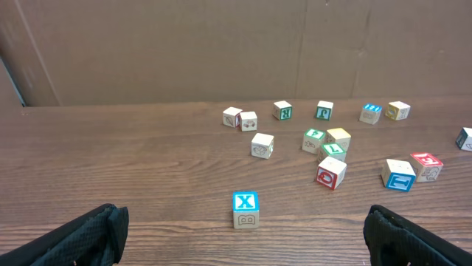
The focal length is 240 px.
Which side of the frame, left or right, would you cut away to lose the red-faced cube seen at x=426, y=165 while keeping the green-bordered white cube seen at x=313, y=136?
right
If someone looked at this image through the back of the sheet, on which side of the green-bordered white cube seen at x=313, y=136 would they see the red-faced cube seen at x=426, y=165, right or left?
left
